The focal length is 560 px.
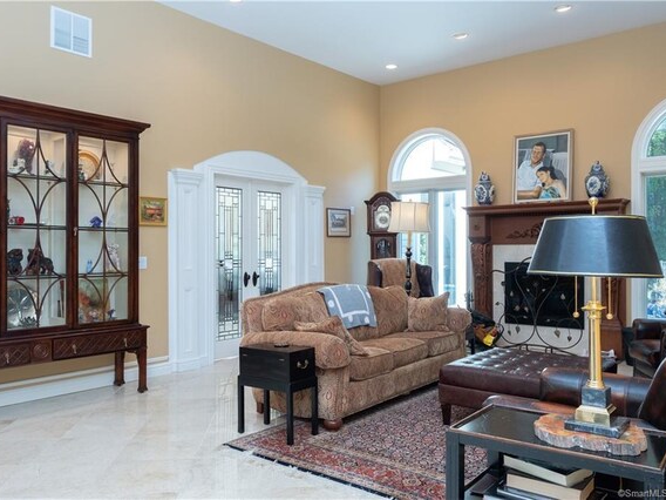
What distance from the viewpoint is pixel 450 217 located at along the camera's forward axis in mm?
8003

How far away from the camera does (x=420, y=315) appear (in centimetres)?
520

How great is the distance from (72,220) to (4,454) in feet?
6.36

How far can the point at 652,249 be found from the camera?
1.81m

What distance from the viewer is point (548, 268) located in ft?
5.97

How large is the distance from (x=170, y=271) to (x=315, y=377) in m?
2.69

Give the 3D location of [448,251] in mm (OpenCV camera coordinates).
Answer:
(1674, 26, 8020)

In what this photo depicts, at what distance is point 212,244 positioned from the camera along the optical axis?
6180mm

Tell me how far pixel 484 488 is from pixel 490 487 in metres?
0.05

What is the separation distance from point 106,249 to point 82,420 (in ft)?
4.94

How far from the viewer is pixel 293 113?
721cm

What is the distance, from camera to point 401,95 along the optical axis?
834 cm

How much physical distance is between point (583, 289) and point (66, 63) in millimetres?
6115

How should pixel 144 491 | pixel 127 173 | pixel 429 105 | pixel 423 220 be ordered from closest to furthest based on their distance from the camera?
pixel 144 491 → pixel 127 173 → pixel 423 220 → pixel 429 105

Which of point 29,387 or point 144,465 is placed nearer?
point 144,465

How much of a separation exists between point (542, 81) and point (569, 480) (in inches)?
244

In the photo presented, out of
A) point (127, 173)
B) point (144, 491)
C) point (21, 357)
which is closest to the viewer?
point (144, 491)

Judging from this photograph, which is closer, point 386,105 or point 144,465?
point 144,465

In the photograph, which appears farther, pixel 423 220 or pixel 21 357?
pixel 423 220

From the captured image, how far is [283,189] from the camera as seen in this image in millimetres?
7188

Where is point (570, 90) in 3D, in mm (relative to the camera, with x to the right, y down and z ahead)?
(2915, -1950, 6772)

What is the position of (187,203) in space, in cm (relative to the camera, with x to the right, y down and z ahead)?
(-155, -49, 592)

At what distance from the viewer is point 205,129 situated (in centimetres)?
615
